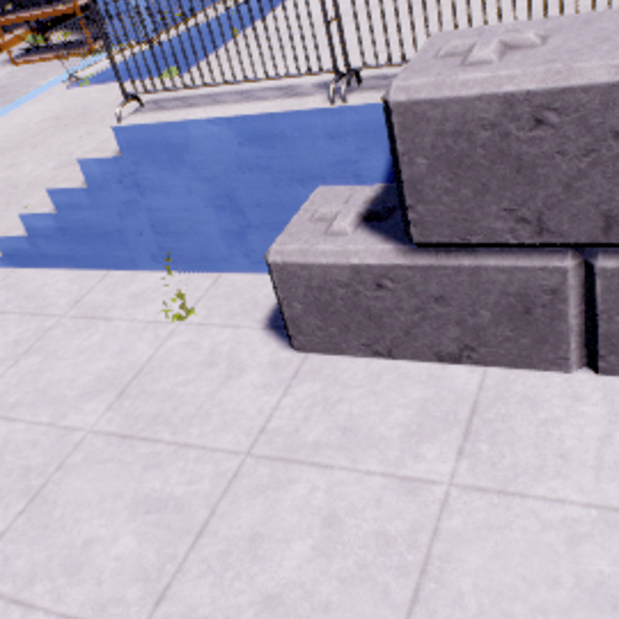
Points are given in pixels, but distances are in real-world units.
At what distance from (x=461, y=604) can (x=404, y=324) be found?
6.05 ft

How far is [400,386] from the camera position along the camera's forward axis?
15.4 ft

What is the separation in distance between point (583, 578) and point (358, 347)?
6.92 ft

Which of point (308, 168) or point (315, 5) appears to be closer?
point (308, 168)

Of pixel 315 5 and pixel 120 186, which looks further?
pixel 315 5

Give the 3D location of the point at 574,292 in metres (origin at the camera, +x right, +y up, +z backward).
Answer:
(1.48, 0.09, -4.14)

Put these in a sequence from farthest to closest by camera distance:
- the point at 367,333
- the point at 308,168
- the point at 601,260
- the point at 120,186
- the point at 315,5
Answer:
the point at 315,5, the point at 120,186, the point at 308,168, the point at 367,333, the point at 601,260

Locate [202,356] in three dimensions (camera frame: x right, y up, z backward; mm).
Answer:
(-799, -355, -5445)

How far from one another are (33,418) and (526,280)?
3535 millimetres

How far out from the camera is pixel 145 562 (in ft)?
12.9

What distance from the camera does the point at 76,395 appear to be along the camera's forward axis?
539 centimetres

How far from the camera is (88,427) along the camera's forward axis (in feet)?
16.5

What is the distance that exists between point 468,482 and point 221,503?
4.57 ft

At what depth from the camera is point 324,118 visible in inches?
205

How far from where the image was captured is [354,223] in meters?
4.80

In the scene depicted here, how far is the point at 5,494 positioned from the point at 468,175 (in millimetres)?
3454

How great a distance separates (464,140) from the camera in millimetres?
3839

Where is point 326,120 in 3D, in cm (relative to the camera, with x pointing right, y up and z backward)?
(12, 133, -520)

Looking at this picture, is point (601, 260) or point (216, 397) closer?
point (601, 260)

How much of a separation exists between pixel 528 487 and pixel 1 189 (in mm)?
8653

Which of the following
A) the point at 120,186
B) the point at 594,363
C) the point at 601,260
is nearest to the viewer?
the point at 601,260

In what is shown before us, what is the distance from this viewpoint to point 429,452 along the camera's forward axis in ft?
13.6

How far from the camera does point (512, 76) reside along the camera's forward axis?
3.61m
